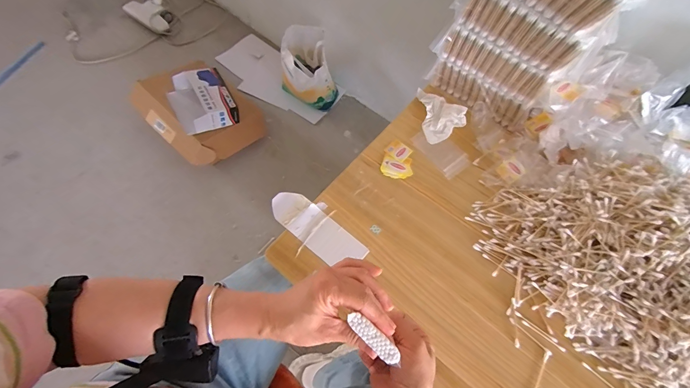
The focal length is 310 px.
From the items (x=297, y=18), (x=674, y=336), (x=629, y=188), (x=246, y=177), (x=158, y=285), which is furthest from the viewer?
(x=297, y=18)

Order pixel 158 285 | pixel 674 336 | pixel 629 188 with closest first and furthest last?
pixel 158 285
pixel 674 336
pixel 629 188

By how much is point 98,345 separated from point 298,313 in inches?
6.83

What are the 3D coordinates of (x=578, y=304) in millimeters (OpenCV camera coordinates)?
(363, 172, 488)

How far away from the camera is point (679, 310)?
459 mm

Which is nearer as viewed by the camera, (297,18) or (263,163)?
(263,163)

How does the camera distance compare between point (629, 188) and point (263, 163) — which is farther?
point (263, 163)

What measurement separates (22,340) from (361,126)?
1.38m

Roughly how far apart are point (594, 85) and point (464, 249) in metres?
0.40

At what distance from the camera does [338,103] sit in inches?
64.66

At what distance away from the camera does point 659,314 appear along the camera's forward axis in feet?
1.51

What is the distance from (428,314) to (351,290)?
26.8 centimetres

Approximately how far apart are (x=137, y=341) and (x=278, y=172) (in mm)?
1074

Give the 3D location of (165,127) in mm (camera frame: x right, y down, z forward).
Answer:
(-851, -318, 1491)

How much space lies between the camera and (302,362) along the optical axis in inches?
35.58

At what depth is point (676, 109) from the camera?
1.896 ft

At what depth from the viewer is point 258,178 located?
1.30 meters

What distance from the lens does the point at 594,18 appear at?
1.496ft

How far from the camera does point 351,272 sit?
0.34 meters

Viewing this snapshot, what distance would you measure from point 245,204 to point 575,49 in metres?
1.10

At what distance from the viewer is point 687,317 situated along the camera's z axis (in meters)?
0.45

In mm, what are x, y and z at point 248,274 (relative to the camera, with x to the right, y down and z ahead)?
(-175, 145, 569)
